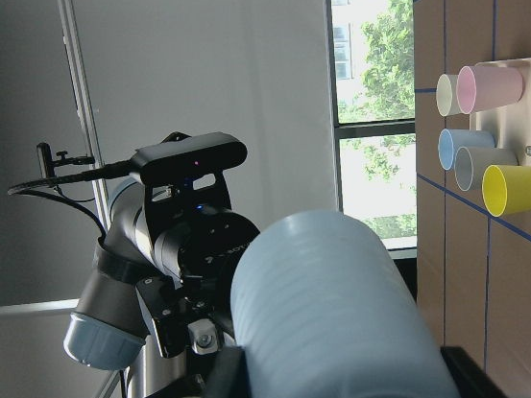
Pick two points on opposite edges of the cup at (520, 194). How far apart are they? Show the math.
Actual size ~ 6.5 cm
Opposite edges: (520, 166), (520, 211)
Size in pixels = 211 - 166 = 45 px
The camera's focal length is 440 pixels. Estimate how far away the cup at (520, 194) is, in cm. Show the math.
Depth = focal length * actual size / size in pixels = 440 * 6.5 / 45 = 63.6 cm
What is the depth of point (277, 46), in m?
1.634
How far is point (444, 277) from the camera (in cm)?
119.0
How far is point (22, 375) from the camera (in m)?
1.974
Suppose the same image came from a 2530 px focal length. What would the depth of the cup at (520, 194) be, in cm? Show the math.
Depth = focal length * actual size / size in pixels = 2530 * 6.5 / 45 = 365.4 cm
